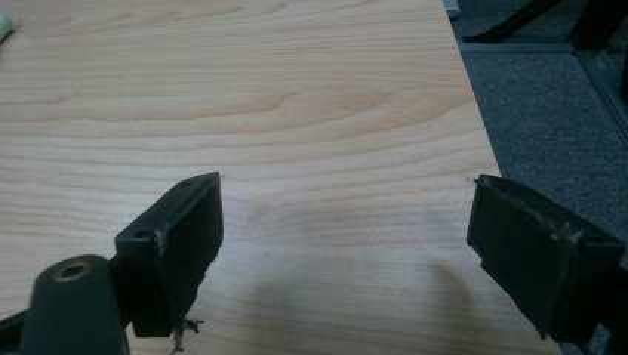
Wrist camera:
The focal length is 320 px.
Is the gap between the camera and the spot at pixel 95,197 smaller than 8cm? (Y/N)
N
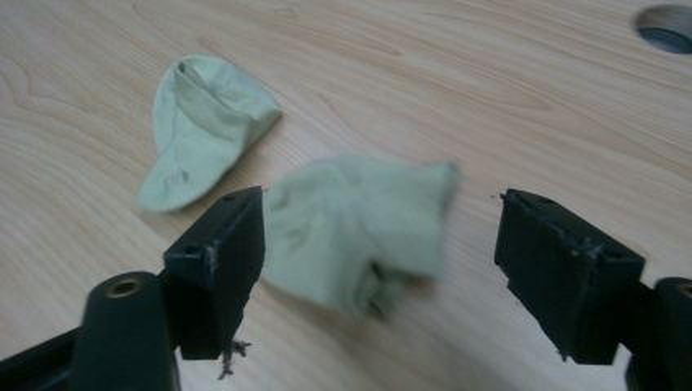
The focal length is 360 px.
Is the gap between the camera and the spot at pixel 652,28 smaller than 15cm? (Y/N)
N
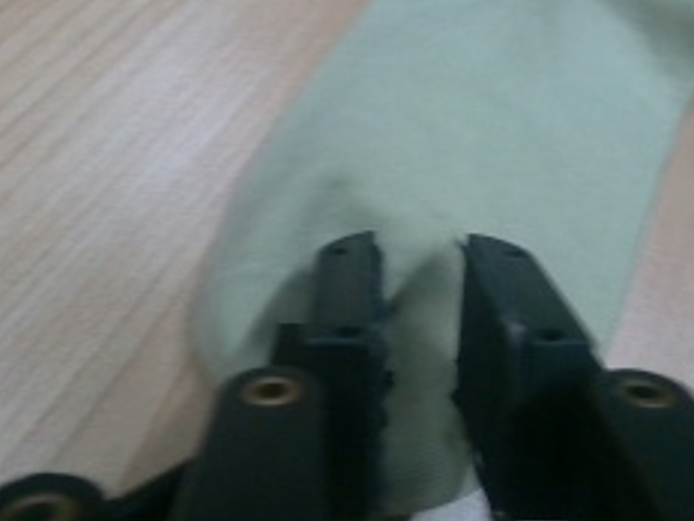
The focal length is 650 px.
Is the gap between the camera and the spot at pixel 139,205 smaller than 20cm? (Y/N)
Y
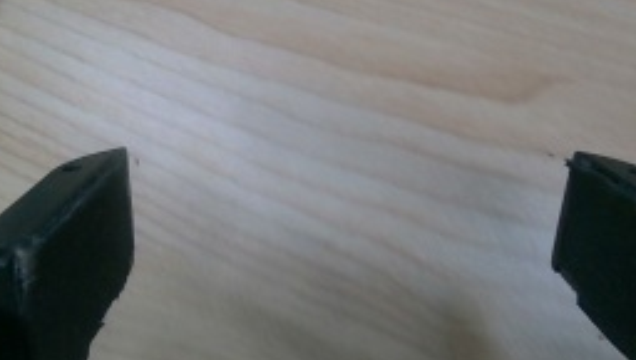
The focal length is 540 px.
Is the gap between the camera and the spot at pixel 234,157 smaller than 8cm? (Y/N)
N
